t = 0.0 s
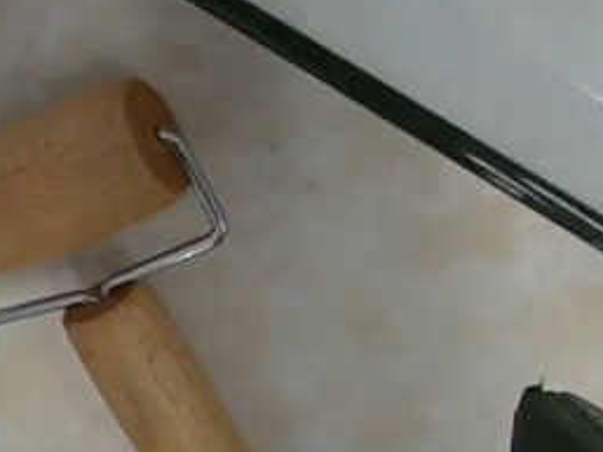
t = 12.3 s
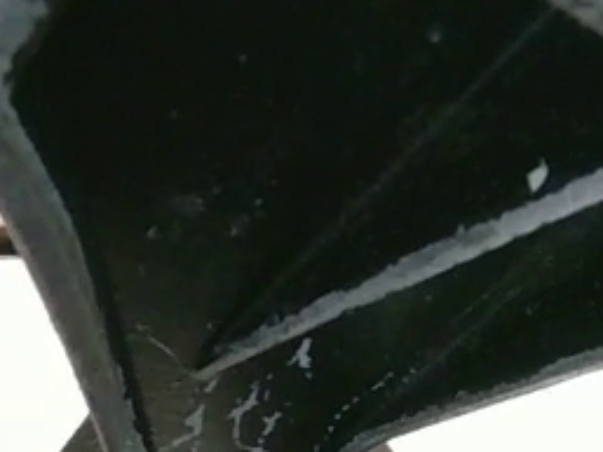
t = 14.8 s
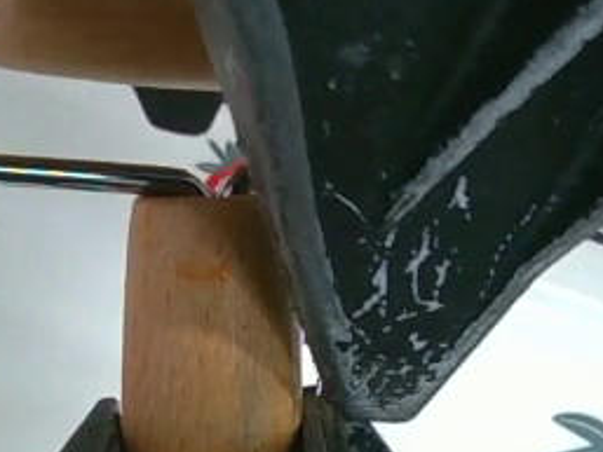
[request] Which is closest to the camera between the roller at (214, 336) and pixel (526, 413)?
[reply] roller at (214, 336)
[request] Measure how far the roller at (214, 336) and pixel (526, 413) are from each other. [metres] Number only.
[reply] 0.187
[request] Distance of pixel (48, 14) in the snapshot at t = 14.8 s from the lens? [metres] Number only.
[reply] 0.108
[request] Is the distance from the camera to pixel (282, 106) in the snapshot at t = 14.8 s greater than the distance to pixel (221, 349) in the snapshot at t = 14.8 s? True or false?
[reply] False.
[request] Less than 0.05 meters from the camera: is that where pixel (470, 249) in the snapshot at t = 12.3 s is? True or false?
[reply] False.
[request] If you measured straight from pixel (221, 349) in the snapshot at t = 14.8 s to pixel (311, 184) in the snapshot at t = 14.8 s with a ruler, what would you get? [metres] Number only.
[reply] 0.032
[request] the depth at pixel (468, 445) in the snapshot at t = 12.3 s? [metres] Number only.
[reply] 0.235
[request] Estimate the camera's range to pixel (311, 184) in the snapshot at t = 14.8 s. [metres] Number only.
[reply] 0.098
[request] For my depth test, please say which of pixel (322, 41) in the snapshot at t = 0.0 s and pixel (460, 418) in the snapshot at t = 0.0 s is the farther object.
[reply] pixel (460, 418) in the snapshot at t = 0.0 s
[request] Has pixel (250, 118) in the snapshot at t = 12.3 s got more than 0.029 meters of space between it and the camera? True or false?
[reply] True.
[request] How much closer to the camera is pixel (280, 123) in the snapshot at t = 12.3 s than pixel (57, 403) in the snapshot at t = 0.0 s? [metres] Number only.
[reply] 0.197
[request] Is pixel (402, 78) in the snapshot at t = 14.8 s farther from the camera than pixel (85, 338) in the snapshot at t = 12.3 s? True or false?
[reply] True.
